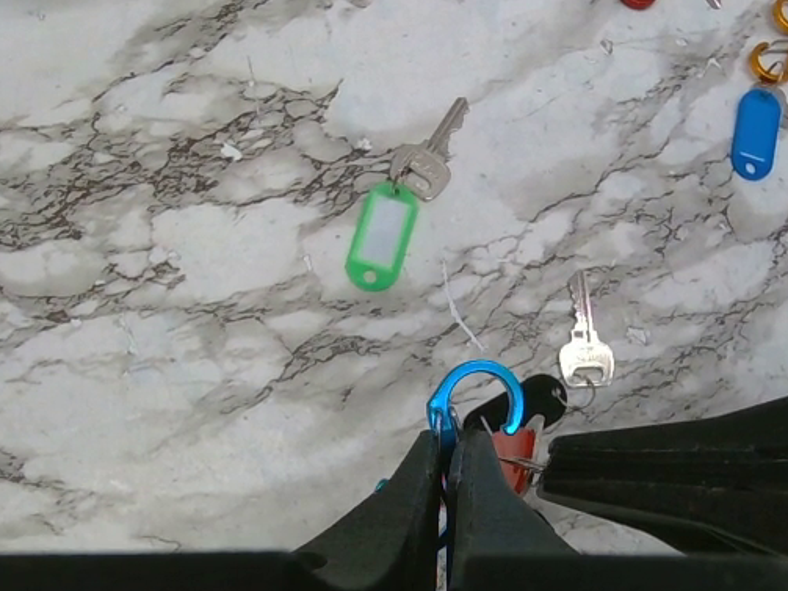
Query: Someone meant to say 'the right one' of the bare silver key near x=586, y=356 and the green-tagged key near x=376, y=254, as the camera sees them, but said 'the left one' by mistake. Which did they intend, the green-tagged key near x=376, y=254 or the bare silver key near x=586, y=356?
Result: the bare silver key
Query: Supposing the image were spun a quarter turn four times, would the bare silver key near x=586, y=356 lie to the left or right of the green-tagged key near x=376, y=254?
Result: right
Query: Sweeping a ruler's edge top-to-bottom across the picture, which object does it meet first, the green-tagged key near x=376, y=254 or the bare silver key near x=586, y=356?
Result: the green-tagged key
